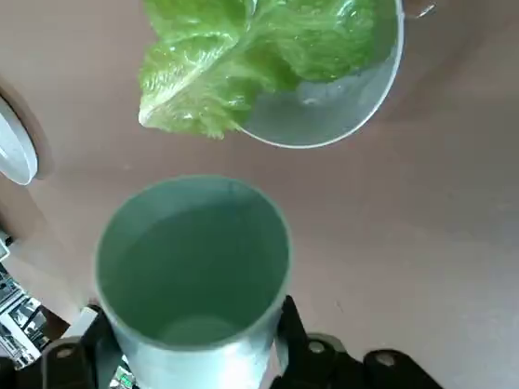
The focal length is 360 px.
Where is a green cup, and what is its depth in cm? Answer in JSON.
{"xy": [192, 262], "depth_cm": 15.6}
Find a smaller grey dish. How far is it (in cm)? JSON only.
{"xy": [324, 109], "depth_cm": 21.2}
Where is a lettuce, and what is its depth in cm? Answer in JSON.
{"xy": [240, 35], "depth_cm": 18.9}
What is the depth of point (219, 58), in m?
0.20
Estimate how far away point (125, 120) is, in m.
0.37
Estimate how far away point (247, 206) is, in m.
0.13
